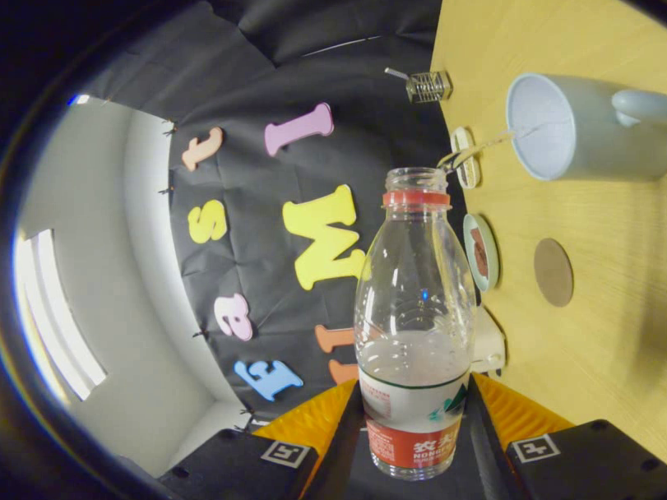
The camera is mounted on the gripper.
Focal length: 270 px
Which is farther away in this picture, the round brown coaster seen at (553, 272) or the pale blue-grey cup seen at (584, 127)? the round brown coaster
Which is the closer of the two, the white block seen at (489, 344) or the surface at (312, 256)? the white block seen at (489, 344)
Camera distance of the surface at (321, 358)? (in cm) 105.2 centimetres
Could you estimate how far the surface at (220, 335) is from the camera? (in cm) 131.7 centimetres
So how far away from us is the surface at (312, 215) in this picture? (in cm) 96.5 centimetres
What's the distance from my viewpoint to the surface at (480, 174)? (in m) 0.498 metres
